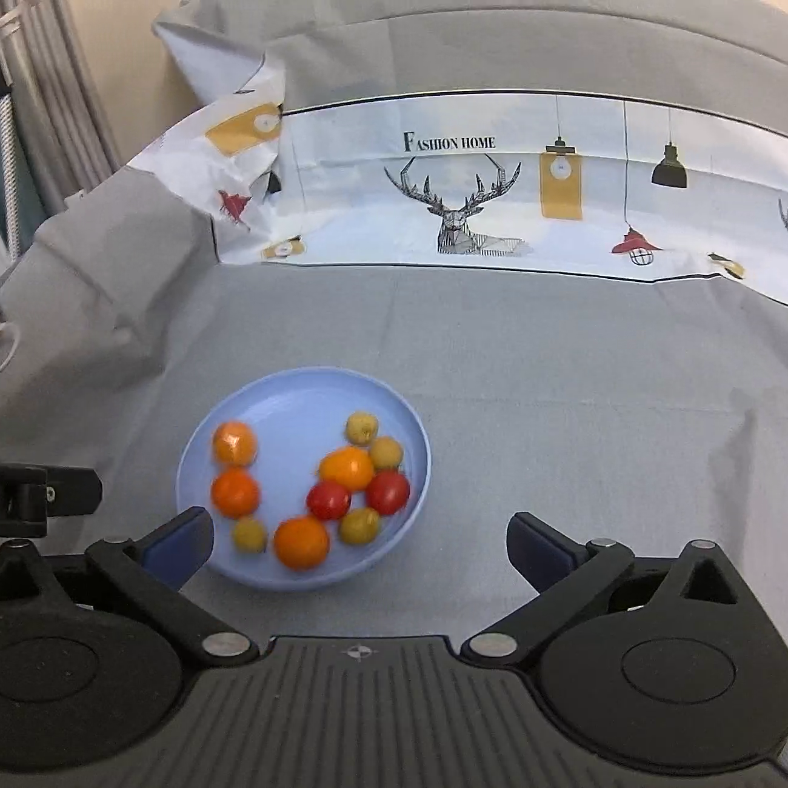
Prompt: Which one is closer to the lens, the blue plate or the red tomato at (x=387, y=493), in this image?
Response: red tomato

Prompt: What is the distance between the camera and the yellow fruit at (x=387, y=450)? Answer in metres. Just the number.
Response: 0.331

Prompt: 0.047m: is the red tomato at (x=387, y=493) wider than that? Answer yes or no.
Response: no

